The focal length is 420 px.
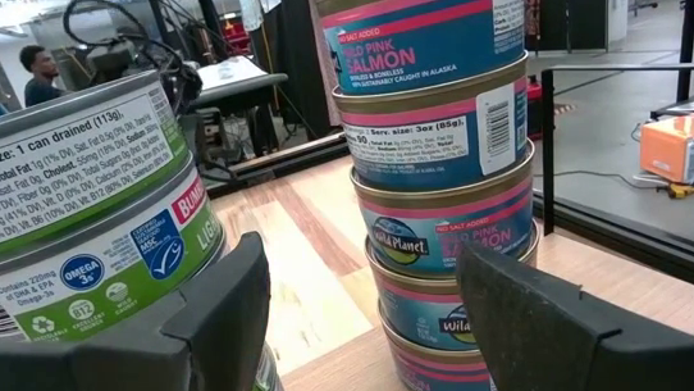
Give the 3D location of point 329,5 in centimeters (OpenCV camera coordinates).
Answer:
(-0.7, -7.4, 15.9)

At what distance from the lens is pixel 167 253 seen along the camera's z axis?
0.405 feet

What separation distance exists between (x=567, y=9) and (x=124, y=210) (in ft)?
21.021

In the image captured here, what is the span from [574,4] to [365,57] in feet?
20.658

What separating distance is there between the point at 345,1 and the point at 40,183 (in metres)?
0.115

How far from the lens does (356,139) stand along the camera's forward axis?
0.587ft

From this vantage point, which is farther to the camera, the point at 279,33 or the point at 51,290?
the point at 279,33

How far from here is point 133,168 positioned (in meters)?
0.115

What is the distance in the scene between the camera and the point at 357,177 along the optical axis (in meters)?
0.197

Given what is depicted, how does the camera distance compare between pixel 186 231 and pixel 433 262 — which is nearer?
pixel 186 231

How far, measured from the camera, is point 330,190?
25.15 inches

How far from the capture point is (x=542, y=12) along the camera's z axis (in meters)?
5.611

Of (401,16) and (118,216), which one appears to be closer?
(118,216)

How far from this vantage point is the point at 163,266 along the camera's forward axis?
12.2cm

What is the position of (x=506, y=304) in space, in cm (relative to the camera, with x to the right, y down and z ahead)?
(3.2, 2.2, 8.6)

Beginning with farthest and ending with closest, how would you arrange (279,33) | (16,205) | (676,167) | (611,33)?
1. (611,33)
2. (279,33)
3. (676,167)
4. (16,205)

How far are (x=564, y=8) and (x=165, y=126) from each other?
6.411 meters

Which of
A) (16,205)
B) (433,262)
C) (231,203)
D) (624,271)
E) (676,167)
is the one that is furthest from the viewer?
(676,167)

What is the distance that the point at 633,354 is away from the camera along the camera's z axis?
5.7cm

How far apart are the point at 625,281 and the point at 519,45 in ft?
0.668

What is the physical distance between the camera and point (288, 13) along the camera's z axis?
3.414 m

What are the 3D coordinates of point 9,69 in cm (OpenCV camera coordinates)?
(-381.7, -141.8, 443.7)

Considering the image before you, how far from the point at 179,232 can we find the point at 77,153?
38 mm
